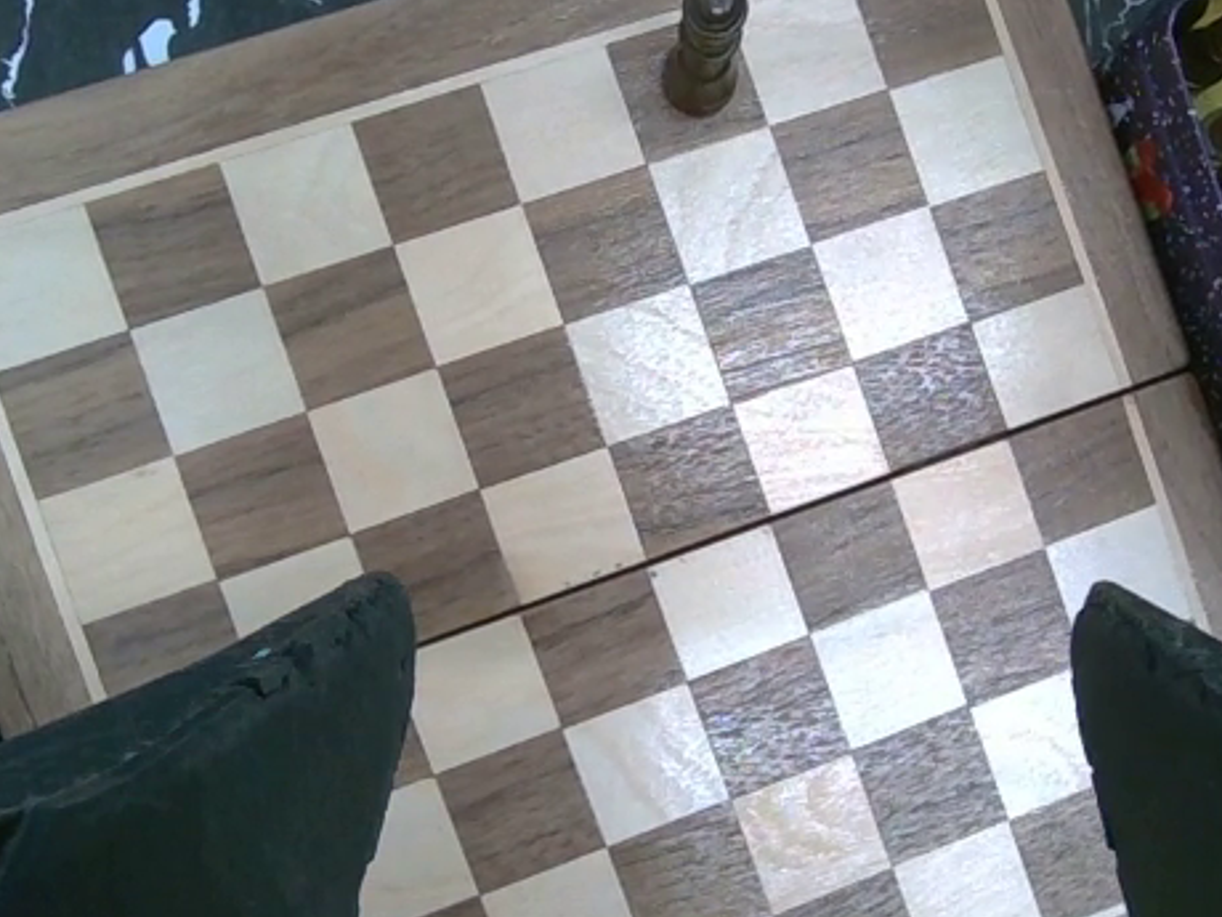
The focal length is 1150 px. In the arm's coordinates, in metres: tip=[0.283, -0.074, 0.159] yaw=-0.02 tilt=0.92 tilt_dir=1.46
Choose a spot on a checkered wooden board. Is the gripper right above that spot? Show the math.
Checkered wooden board: at (742, 817)
Where the gripper would land: (679, 563)
Gap right in the picture: about 0.015 m
Gap up in the picture: about -0.060 m
Picture right, in the arm's axes = (cos(yaw), sin(yaw)) = (cos(-0.02), sin(-0.02)) = (1.000, -0.020)
Picture up, in the arm's axes = (-sin(yaw), cos(yaw)) = (0.020, 1.000)
Move = gap right * picture right + gap up * picture up = 0.015 * (1.000, -0.020) + (-0.060) * (0.020, 1.000) = (0.014, -0.060) m
Goal = tip + move = (0.283, -0.074) + (0.014, -0.060) = (0.297, -0.134) m
Length of the move = sqrt(0.014^2 + (-0.060)^2) = 0.062 m
Lined up (within 0.02 m)? 0.062 >= 0.02, so no
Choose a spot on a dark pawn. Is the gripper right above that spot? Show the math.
Dark pawn: at (705, 59)
Where the gripper would land: (679, 563)
Gap right in the picture: about 0.002 m
Gap up in the picture: about 0.107 m
Picture right, in the arm's axes = (cos(yaw), sin(yaw)) = (cos(-0.02), sin(-0.02)) = (1.000, -0.020)
Picture up, in the arm's axes = (-sin(yaw), cos(yaw)) = (0.020, 1.000)
Move = gap right * picture right + gap up * picture up = 0.002 * (1.000, -0.020) + 0.107 * (0.020, 1.000) = (0.004, 0.107) m
Goal = tip + move = (0.283, -0.074) + (0.004, 0.107) = (0.287, 0.033) m
Length of the move = sqrt(0.004^2 + 0.107^2) = 0.107 m
Lined up (within 0.02 m)? 0.107 >= 0.02, so no
